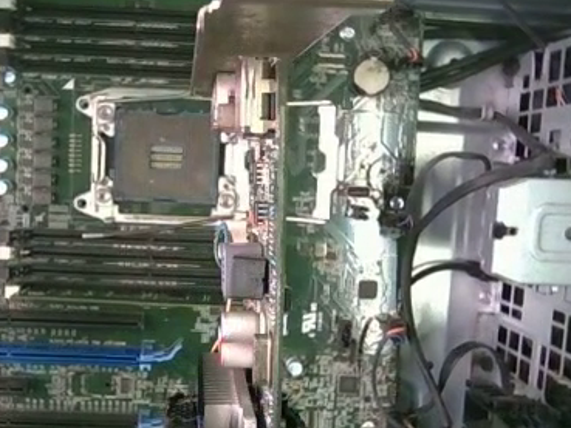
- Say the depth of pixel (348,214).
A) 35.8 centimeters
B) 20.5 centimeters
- A
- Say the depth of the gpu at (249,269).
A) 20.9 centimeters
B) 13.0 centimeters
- B
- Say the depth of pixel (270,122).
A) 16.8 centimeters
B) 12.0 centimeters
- B
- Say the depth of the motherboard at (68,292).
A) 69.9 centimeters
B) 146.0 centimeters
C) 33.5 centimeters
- C
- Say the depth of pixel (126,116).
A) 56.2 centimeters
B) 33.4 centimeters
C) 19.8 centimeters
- B
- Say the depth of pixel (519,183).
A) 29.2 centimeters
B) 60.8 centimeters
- A
